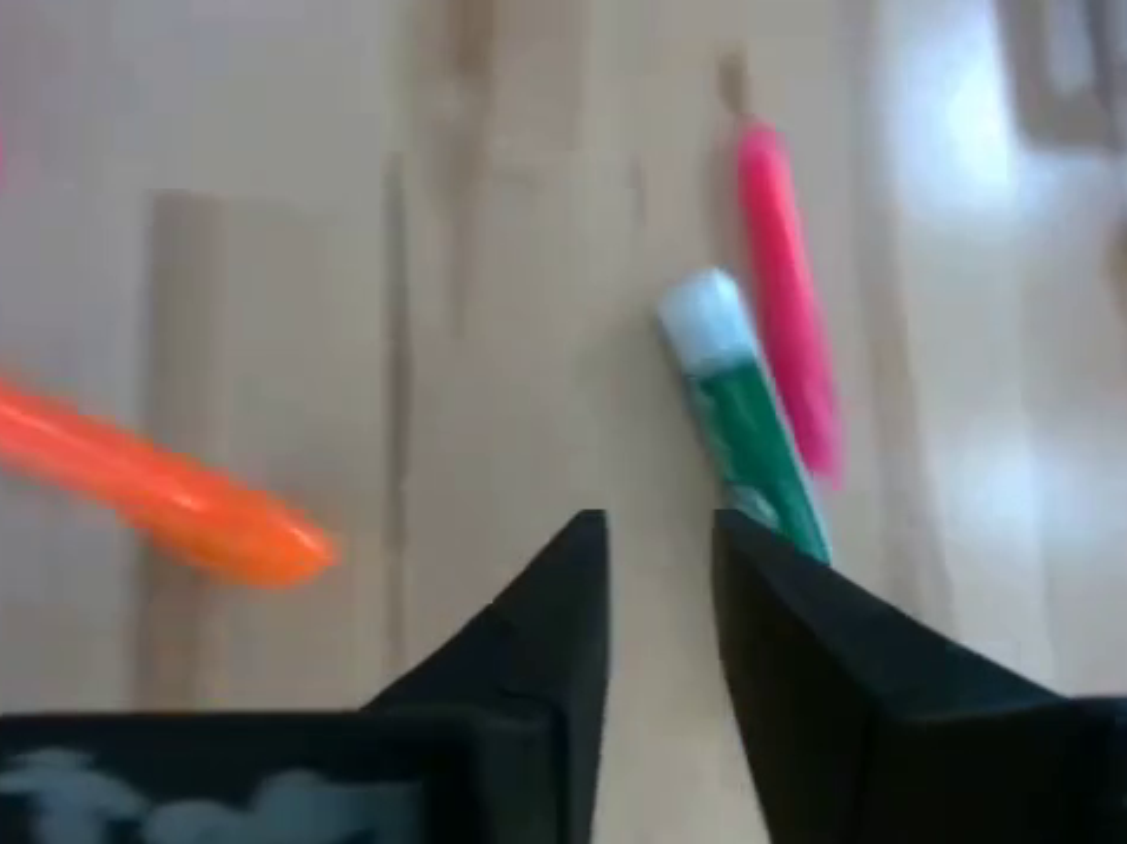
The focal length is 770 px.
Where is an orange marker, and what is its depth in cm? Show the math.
Position in the image: (220, 522)
Edge pixels: (71, 488), (103, 422)
Span in the image = √((103 − 71)² + (488 − 422)²) = 73 px
Real span ≈ 1.2 cm
Distance = focal length × real span / span in the image = 770 × 1.2 / 73 = 12.7 cm
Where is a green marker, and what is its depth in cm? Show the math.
Position in the image: (703, 310)
Edge pixels: (705, 438), (781, 411)
Span in the image = √((781 − 705)² + (438 − 411)²) = 81 px
Real span ≈ 1.7 cm
Distance = focal length × real span / span in the image = 770 × 1.7 / 81 = 16.2 cm
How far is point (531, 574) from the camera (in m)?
0.083
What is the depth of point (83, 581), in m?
0.127
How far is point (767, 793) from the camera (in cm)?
8.5
